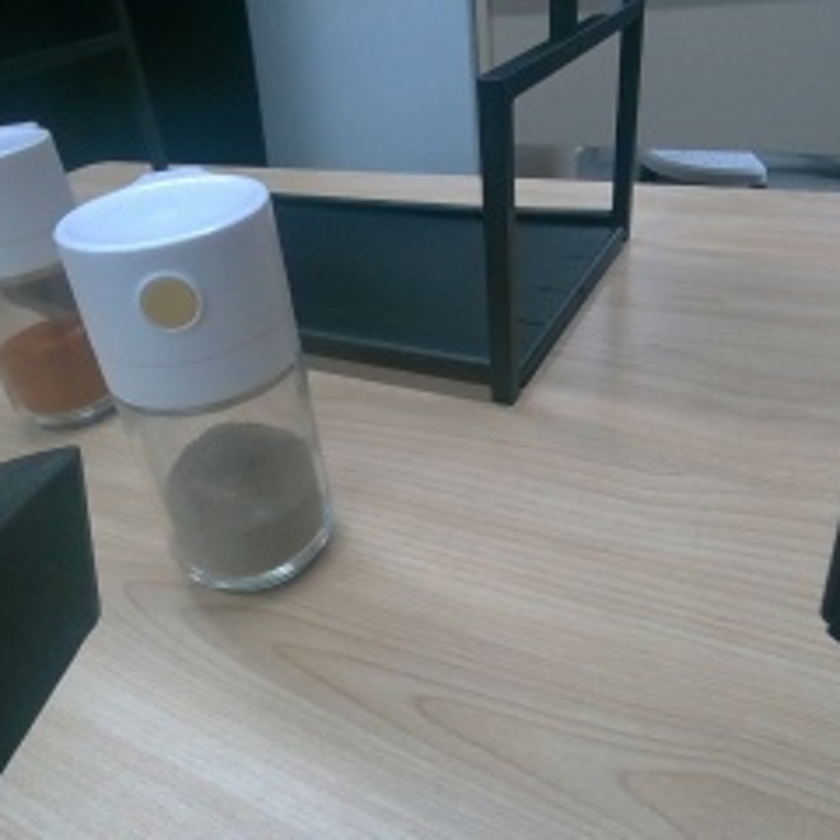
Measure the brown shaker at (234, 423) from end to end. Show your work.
Actual size: about 15.6 cm
Opposite edges: (146, 175), (291, 580)
Size in pixels = sqrt((291 - 146)^2 + (580 - 175)^2) = 430 px
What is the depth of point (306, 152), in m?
2.159
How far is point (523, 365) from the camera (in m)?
0.399
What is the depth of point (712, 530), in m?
0.301
